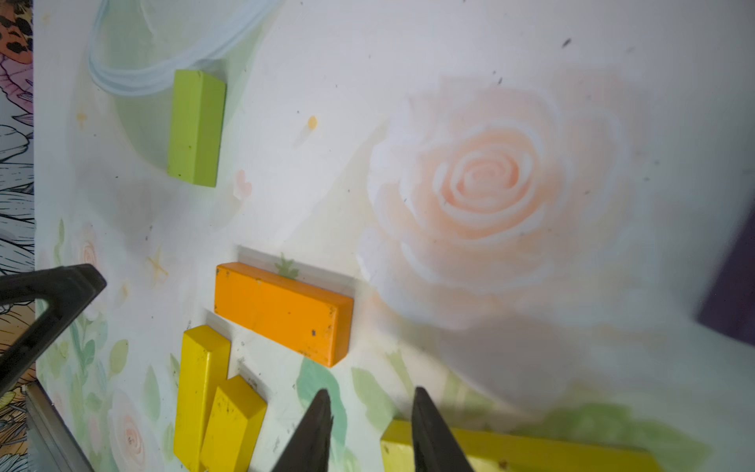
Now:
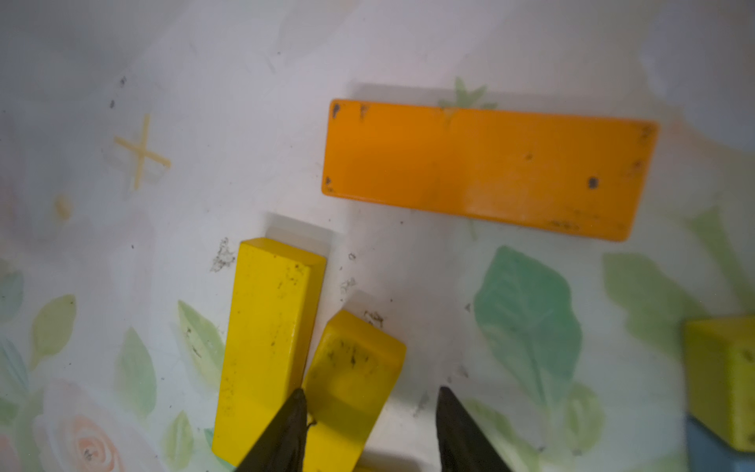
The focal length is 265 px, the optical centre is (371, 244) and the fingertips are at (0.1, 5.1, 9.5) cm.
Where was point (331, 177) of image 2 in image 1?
[217, 305]
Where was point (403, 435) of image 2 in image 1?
[268, 462]
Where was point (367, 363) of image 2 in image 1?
[233, 413]
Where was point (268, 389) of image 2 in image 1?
[195, 418]
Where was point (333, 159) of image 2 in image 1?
[217, 296]
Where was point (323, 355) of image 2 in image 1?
[213, 404]
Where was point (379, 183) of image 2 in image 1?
[235, 312]
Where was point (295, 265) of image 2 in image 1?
[203, 350]
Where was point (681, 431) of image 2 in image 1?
out of view
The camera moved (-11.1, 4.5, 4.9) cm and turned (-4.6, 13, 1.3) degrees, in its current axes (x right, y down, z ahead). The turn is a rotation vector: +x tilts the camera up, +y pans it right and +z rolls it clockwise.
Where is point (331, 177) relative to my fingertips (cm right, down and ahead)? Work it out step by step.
In image 1: (217, 305)
Lens distortion: small
Corrected for the turn = (217, 305) rotated by (4.6, -13, -1.3) degrees = (128, 297)
Shift in x = 128 - 331 = -203 px
Pixels from centre = 128 - 371 = -243 px
Depth = (focal length × move right - pixels from centre × move ahead) / shift = (265 × (-11.1) - (-243) × 4.9) / (-203) = (-2941.5 - (-1190.7)) / (-203) = -1750.8 / (-203) = 8.6 cm
Right of the camera ≈ -1.3 cm
Down from the camera ≈ -2.0 cm
From the fingertips = (right, down, depth) - fingertips = (-1.3, -2.0, 8.6) - (0.1, 5.1, 9.5) = (-1.4, -7.1, -0.9) cm
If I closed now, would that point be between the fingertips? no
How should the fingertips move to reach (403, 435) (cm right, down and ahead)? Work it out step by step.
In image 1: (268, 462)
Lens distortion: small
Corrected for the turn = (268, 462) rotated by (4.6, -13, -1.3) degrees = (206, 454)
Shift in x = 206 - 403 = -197 px
Pixels from centre = 206 - 371 = -165 px
Depth = (focal length × move right - pixels from centre × move ahead) / shift = (265 × (-11.1) - (-165) × 4.9) / (-197) = (-2941.5 - (-808.5)) / (-197) = -2133 / (-197) = 10.8 cm
Right of the camera ≈ 1.3 cm
Down from the camera ≈ 7.3 cm
From the fingertips = (right, down, depth) - fingertips = (1.3, 7.3, 10.8) - (0.1, 5.1, 9.5) = (1.2, 2.2, 1.3) cm
If I closed now, would that point be between the fingertips? no
